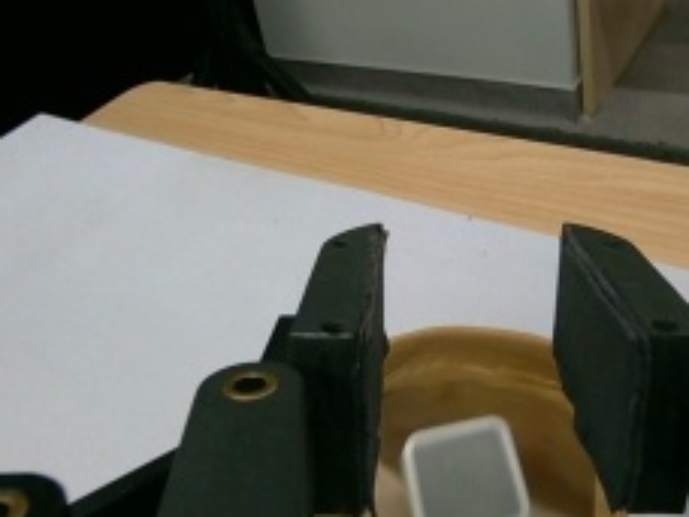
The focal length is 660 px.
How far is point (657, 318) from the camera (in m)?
0.08
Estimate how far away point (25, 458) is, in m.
0.27
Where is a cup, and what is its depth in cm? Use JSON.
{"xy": [488, 385], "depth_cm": 17.2}
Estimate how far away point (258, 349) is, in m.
0.28
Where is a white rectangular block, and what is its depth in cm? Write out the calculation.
Pixel: (466, 488)
Endpoints: (411, 502), (523, 480)
Apparent span = sqrt((523 - 411)**2 + (502 - 480)**2) = 114 px
Physical span ~ 1.7 cm
Depth = focal length * physical span / apparent span = 660 * 1.7 / 114 = 9.8 cm
